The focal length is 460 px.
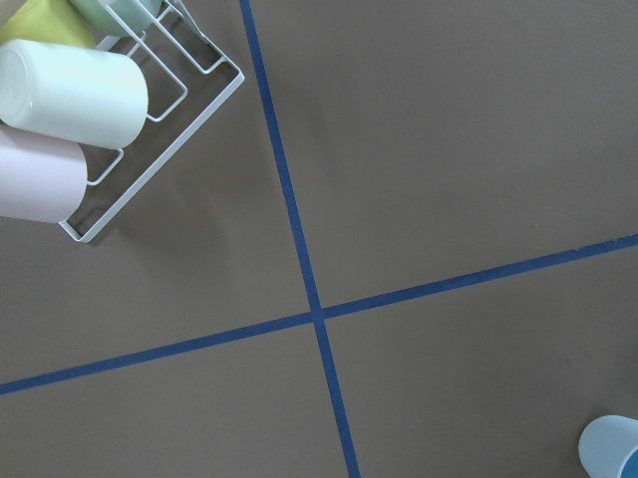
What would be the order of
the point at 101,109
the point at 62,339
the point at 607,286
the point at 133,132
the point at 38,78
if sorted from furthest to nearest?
the point at 62,339 > the point at 607,286 > the point at 133,132 > the point at 101,109 > the point at 38,78

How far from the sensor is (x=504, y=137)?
41.9 cm

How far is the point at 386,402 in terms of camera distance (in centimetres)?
40.9

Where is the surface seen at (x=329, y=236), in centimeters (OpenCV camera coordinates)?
(0.9, -0.5, 42.8)

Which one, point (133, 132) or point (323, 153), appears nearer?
point (133, 132)

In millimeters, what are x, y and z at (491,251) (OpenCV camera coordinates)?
(153, 9, 411)

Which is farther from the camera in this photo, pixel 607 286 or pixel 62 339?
pixel 62 339

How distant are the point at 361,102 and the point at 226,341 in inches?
10.10

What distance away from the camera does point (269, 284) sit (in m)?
0.430

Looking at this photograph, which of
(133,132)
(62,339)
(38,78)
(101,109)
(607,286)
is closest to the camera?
(38,78)

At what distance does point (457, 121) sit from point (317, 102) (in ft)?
0.430

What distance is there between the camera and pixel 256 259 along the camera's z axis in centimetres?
43.3

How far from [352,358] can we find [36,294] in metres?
0.314

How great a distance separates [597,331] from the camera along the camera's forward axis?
396 millimetres

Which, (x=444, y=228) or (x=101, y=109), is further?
(x=444, y=228)

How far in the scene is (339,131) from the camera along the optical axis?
43.6cm

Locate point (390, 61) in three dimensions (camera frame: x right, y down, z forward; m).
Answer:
(0.067, -0.170, 0.437)

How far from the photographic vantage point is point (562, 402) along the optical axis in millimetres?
394

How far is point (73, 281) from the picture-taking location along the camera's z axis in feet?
1.481

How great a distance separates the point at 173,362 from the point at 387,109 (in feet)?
1.018

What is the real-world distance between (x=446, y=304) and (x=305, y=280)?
0.128 meters

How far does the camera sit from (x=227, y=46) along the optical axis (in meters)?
0.455

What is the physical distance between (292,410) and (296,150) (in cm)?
23.9
